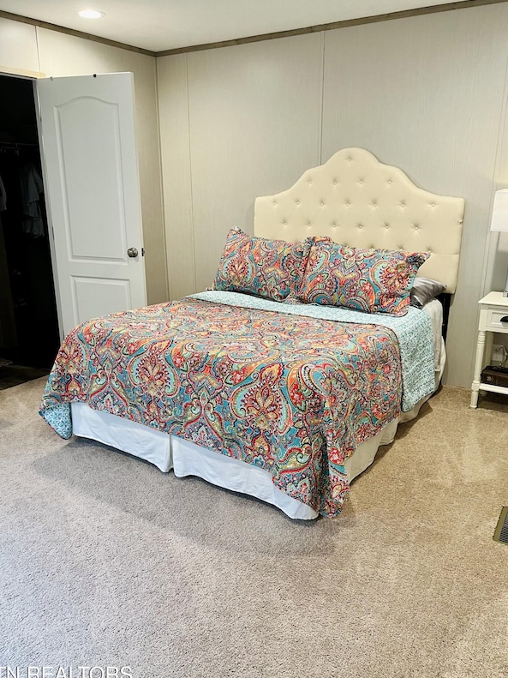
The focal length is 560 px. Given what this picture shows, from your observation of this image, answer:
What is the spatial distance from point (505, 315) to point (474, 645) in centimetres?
209

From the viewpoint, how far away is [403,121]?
3.77m

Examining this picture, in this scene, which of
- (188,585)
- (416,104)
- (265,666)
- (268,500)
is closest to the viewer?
(265,666)

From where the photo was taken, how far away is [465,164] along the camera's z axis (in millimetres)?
3628

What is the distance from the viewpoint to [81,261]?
4171 millimetres

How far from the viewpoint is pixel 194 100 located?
15.1 feet

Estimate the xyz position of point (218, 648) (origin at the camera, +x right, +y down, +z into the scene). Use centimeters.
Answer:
(-11, 99, 177)

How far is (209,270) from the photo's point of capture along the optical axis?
16.1ft

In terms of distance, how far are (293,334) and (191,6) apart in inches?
86.4

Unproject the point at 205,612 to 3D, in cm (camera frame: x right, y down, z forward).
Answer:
(-17, 94, 192)

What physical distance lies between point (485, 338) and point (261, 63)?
8.55 feet

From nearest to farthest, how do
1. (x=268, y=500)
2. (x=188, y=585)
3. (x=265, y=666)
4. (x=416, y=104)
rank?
1. (x=265, y=666)
2. (x=188, y=585)
3. (x=268, y=500)
4. (x=416, y=104)

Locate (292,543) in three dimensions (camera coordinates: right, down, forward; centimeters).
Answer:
(16, 84, 228)

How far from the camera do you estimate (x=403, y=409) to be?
3063 mm

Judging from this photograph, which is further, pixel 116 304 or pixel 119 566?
pixel 116 304

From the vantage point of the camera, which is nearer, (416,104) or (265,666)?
(265,666)

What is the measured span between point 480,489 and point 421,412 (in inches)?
36.8

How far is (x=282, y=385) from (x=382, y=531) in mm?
756

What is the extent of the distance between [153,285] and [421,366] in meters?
2.66

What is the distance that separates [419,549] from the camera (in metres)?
2.24

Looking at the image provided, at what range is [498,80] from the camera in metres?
3.42

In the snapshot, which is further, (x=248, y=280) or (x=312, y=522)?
(x=248, y=280)

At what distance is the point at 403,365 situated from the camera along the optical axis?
3.01m
